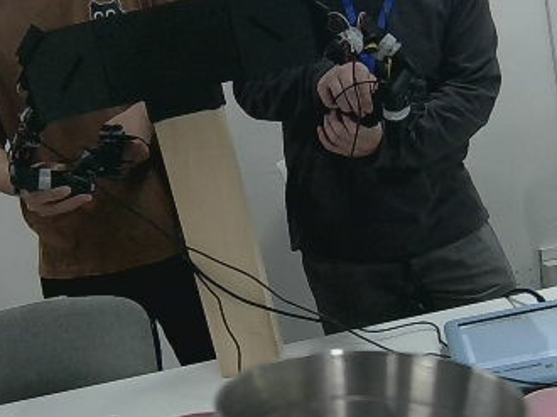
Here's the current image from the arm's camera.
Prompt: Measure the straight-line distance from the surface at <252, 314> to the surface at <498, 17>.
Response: 1.57 m

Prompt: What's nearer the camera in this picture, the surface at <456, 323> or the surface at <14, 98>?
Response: The surface at <456, 323>

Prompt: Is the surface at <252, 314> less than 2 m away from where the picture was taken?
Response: Yes

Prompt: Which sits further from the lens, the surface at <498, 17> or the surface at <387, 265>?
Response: The surface at <498, 17>

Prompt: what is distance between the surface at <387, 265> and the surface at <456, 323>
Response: 0.39 m

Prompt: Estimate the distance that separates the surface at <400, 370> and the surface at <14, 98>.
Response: 1.45 m

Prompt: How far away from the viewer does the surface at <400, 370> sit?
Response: 0.24 m

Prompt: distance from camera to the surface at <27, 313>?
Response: 1.32 m

